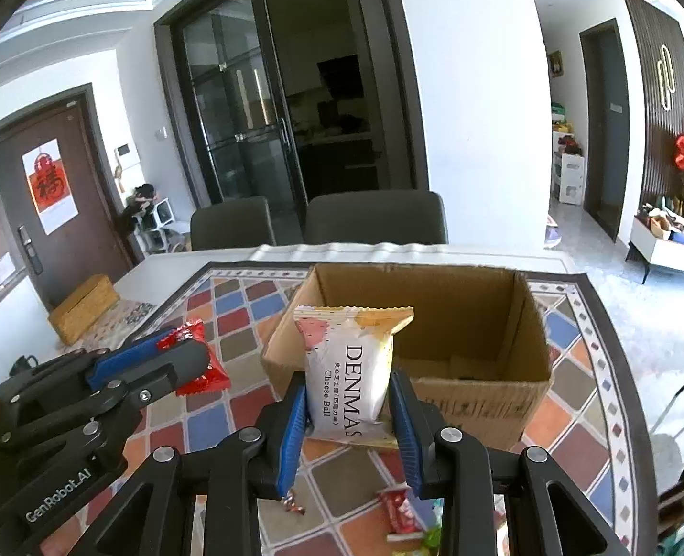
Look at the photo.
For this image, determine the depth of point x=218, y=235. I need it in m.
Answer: Roughly 0.983 m.
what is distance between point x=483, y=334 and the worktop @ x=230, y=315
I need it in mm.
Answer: The distance is about 466 mm.
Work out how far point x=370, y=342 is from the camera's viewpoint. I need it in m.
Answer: Point x=370, y=342 sits about 0.100 m away.
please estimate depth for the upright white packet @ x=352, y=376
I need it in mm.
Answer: I'd estimate 97 mm.
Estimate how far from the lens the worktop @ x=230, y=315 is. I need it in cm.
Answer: That's 56.5 cm.
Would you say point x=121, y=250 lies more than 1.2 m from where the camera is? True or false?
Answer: true
